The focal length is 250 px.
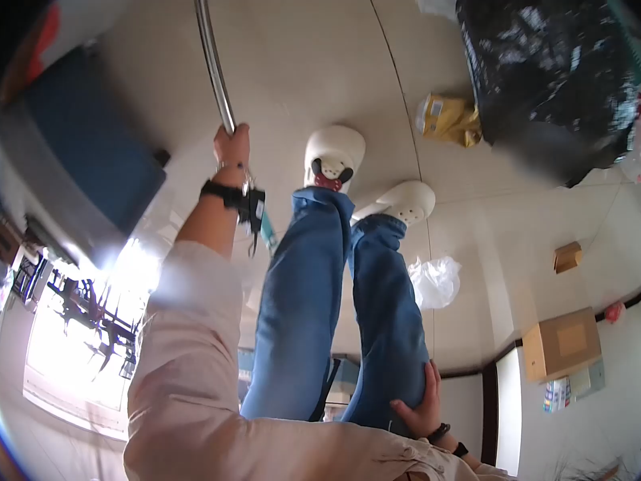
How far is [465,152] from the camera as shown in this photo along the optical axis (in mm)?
425

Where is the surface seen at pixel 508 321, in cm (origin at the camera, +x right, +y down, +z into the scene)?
(151.2, 64.7, 147.2)

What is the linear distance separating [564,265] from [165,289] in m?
1.107

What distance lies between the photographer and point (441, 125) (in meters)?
0.386

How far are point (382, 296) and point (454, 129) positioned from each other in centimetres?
35.8

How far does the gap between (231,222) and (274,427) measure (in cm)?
25.1

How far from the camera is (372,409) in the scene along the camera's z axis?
345 mm

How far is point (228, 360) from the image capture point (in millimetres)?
190

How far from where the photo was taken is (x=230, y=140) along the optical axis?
13.39 inches

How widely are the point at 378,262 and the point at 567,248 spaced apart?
30.30 inches

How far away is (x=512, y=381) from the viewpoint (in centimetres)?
117.5

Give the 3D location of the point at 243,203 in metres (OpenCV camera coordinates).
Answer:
(-0.112, -0.054, 0.342)

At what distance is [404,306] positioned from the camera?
42.3 centimetres

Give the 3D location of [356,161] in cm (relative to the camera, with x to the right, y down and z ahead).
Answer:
(7.1, -16.1, 47.7)

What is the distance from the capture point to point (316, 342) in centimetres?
32.7

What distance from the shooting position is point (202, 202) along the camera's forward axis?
0.292m
